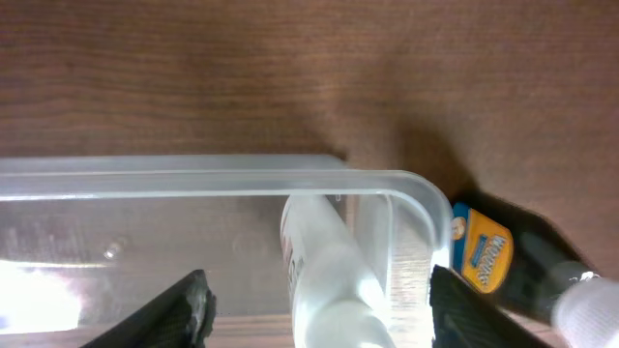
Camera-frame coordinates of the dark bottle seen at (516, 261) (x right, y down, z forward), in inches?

(3.8, 1.6, 5.6)

